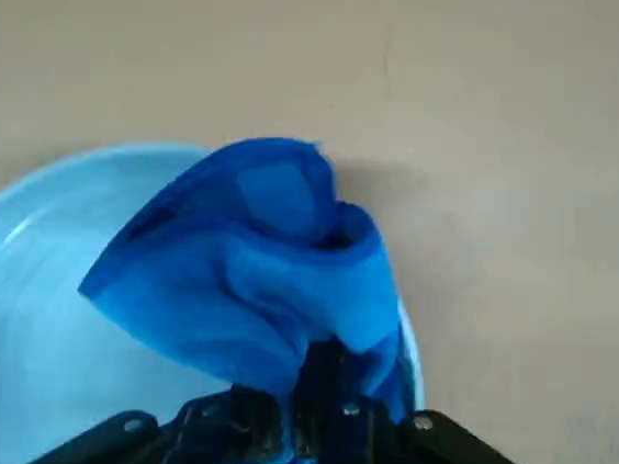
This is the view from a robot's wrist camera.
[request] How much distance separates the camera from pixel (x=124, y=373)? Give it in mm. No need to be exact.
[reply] Roughly 179 millimetres
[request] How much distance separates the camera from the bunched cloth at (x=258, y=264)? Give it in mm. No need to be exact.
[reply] Roughly 137 millimetres
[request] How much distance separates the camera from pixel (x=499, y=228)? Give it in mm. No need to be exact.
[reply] Roughly 177 millimetres
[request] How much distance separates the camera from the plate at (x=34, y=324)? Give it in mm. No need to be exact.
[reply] Roughly 178 millimetres
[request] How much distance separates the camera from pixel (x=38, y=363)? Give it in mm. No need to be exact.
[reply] Roughly 180 millimetres
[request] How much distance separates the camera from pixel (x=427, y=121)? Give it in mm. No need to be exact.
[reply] Roughly 174 millimetres
